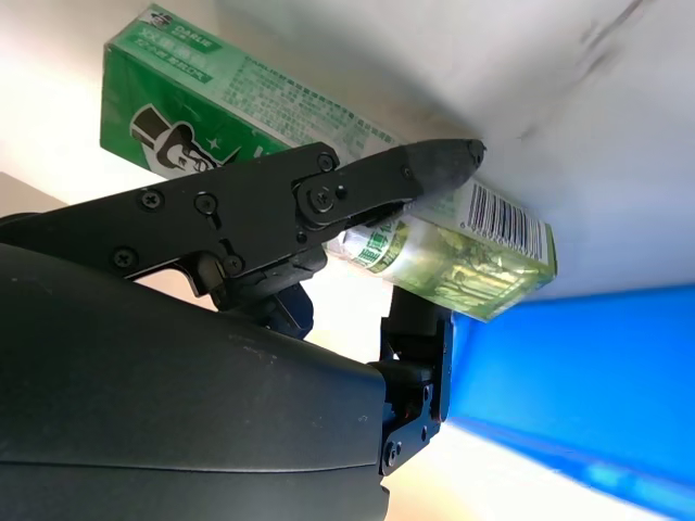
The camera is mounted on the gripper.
As far as I can tell, the spot at <558, 45> is 9 cm from the camera.
Straight-line distance, the spot at <652, 372> to the spot at <545, 50>: 12 cm.
The camera sees the spot at <545, 50> at a depth of 10 cm.
